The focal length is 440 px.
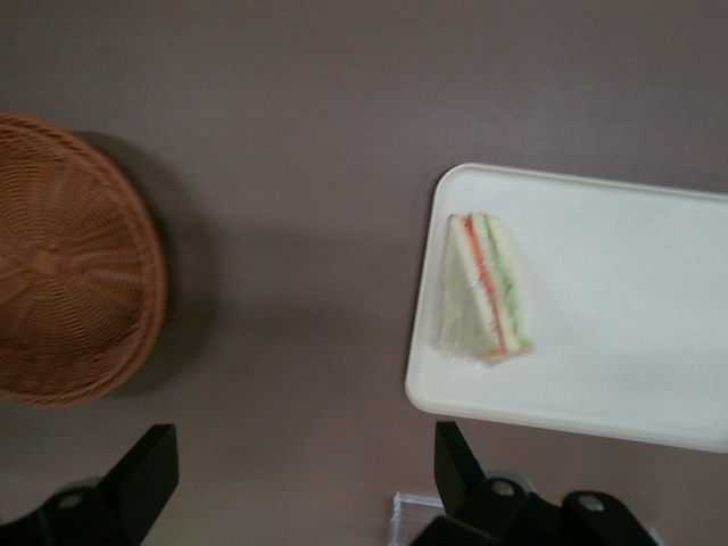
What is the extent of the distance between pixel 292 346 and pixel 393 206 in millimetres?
187

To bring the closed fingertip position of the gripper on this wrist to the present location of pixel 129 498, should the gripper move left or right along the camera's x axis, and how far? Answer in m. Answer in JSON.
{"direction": "left", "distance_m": 0.049}

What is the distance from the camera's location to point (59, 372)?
0.472m

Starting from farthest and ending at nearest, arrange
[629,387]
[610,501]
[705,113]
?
1. [629,387]
2. [705,113]
3. [610,501]

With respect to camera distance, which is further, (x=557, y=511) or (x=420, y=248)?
(x=420, y=248)

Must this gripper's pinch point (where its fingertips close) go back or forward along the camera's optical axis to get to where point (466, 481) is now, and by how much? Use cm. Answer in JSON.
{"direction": "back", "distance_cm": 5.0}

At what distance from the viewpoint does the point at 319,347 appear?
1.587 feet

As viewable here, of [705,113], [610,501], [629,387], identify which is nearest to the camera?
[610,501]

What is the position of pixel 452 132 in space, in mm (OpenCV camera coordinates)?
(83, -143, 429)

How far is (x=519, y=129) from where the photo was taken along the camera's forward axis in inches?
16.72

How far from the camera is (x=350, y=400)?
0.495 metres

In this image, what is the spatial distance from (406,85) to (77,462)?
22.55 inches

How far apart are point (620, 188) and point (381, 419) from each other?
34.5 cm

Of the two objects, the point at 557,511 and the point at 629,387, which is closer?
the point at 557,511

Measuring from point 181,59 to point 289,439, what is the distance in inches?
16.49

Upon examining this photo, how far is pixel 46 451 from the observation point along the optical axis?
1.735 ft

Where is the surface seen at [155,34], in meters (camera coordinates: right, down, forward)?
(-0.206, -0.238, 0.427)

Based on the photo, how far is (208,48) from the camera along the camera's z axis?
42.6cm

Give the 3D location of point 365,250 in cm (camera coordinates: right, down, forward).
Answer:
(-0.2, -2.9, 45.9)

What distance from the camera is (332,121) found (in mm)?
434

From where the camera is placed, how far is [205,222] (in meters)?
0.461

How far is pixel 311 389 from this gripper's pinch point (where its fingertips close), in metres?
0.343

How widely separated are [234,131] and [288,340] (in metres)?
0.225

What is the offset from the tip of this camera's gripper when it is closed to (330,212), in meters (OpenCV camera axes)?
(-0.025, -0.121, 0.289)

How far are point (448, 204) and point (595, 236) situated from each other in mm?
150

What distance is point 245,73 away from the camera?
16.90 inches

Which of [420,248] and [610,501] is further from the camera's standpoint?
[420,248]
